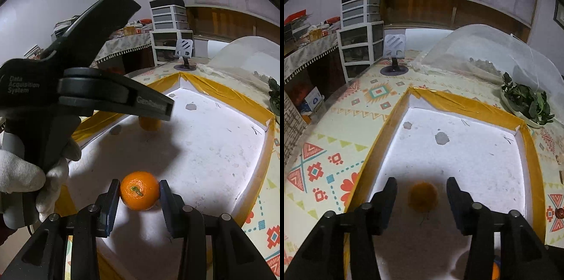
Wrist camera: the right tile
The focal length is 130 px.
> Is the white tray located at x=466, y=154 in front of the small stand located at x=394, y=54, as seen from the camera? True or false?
True
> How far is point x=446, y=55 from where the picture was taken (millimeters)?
341 mm
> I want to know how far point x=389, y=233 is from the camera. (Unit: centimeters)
11.5 cm
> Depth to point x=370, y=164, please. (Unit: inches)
5.2 in
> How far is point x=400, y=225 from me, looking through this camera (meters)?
0.122 m
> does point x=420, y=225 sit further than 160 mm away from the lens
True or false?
False
